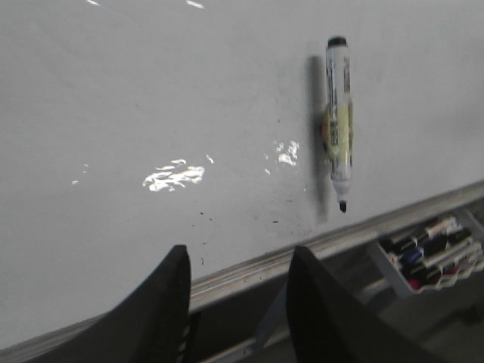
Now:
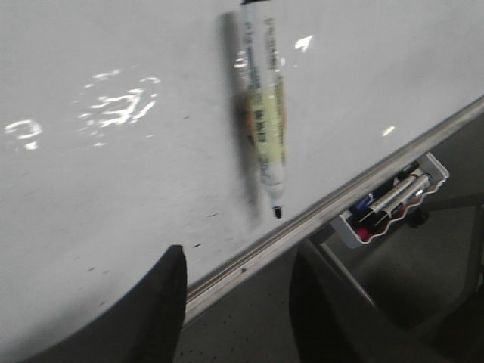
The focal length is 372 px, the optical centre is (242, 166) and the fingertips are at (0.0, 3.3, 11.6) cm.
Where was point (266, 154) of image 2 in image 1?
[337, 154]
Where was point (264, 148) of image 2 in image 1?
[335, 150]
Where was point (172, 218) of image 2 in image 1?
[260, 193]
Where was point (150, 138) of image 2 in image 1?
[253, 129]
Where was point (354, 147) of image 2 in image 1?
[409, 176]
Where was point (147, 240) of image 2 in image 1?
[241, 204]
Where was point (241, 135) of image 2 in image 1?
[316, 145]
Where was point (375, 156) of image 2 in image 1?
[428, 190]
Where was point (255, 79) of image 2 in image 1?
[333, 97]
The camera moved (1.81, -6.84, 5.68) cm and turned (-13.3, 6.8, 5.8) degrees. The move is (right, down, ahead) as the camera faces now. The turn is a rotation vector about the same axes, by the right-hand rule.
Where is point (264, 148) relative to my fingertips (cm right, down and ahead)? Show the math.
Match in image 1: (335, 150)
Lens distortion: small
With the camera's turn undone = (335, 150) rotated by (13.3, -6.8, -5.8) degrees = (285, 55)
Disparity in y = 55 − 148 = -93 px
Pixels from centre = 55 − 166 = -111 px
Depth = (focal length × move down − pixels from centre × move ahead) / disparity = (372 × (-6.84) − (-111) × 5.68) / (-93) = (-2544.48 − (-630.48)) / (-93) = -1914 / (-93) = 20.6 cm
Right of the camera = (x − centre x) × depth / focal length = (264 − 242) × 20.6 / 372 = 1.2 cm
Down from the camera = (y − centre y) × depth / focal length = (148 − 166) × 20.6 / 372 = -1.0 cm
Offset = (right, down, depth) − fingertips = (1.2, -1.0, 20.6) − (0.0, 3.3, 11.6) = (1.2, -4.3, 9.0) cm
Would the fingertips close on that exact spot? no
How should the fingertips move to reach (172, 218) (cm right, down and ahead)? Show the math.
Match in image 1: (260, 193)
Lens distortion: small
With the camera's turn undone = (260, 193) rotated by (13.3, -6.8, -5.8) degrees = (214, 106)
Disparity in y = 106 − 218 = -112 px
Pixels from centre = 106 − 166 = -60 px
Depth = (focal length × move down − pixels from centre × move ahead) / disparity = (372 × (-6.84) − (-60) × 5.68) / (-112) = (-2544.48 − (-340.8)) / (-112) = -2203.68 / (-112) = 19.7 cm
Right of the camera = (x − centre x) × depth / focal length = (172 − 242) × 19.7 / 372 = -3.7 cm
Down from the camera = (y − centre y) × depth / focal length = (218 − 166) × 19.7 / 372 = 2.8 cm
Offset = (right, down, depth) − fingertips = (-3.7, 2.8, 19.7) − (0.0, 3.3, 11.6) = (-3.7, -0.5, 8.1) cm
Would the fingertips close on that exact spot? no
